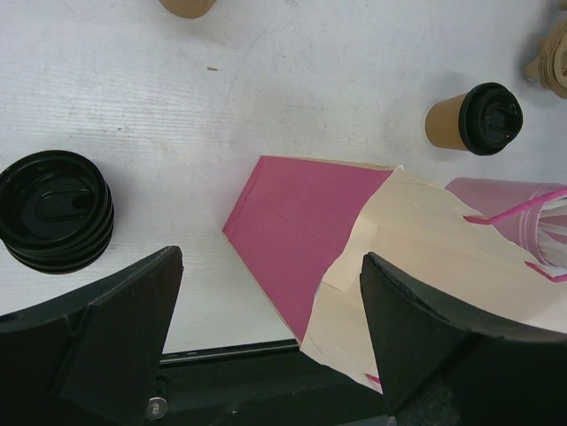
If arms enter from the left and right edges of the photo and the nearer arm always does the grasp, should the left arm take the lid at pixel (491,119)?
no

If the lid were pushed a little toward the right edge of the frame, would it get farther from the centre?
yes

